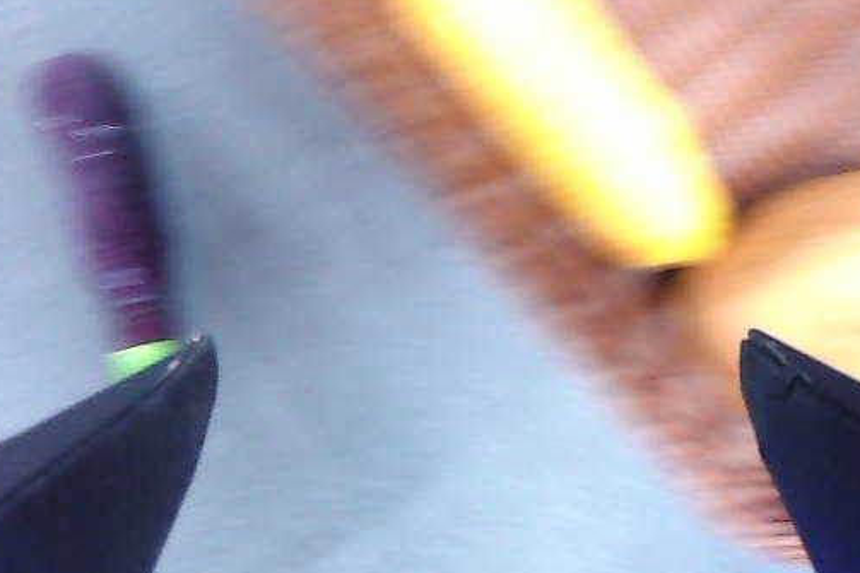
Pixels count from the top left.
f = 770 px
Prompt: Distance, please: fingertips to the purple vegetable near column 106, row 207.
(a) 14 cm
(b) 26 cm
(c) 4 cm
(d) 8 cm
Response: b

